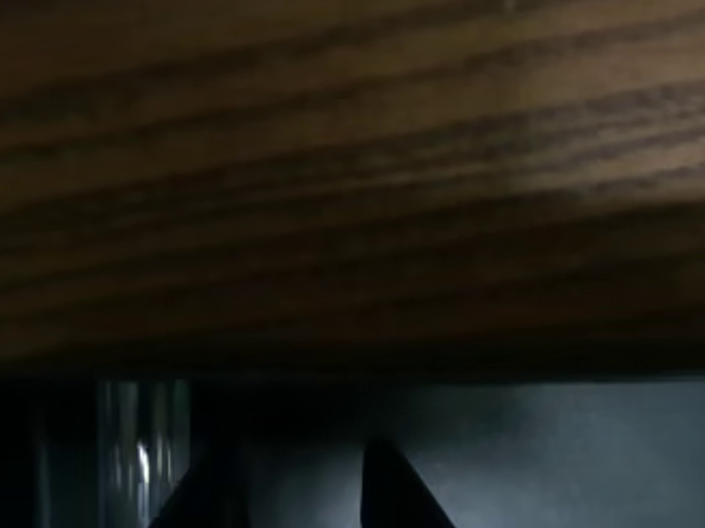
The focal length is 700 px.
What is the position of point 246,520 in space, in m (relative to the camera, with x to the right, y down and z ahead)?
(-0.021, 0.050, 0.140)

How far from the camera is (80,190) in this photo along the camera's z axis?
0.135 metres

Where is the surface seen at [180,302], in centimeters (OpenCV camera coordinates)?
(-3.4, 0.8, 13.8)

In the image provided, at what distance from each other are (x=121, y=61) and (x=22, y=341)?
0.060 metres

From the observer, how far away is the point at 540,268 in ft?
0.456

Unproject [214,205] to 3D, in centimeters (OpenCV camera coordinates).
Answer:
(-2.7, -1.2, 13.6)

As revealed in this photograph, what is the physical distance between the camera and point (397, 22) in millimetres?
133

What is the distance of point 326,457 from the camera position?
0.139 meters

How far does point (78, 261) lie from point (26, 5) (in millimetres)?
52

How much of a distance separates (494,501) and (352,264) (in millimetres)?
55

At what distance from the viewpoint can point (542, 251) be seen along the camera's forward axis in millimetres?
139

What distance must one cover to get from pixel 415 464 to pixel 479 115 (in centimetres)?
6.9

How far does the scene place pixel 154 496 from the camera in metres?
0.139

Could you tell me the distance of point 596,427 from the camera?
0.143 m

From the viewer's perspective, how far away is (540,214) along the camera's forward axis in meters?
0.138

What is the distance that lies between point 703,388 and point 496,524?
0.048m

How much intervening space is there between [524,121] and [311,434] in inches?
2.89

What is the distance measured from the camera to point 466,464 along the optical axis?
0.465 ft
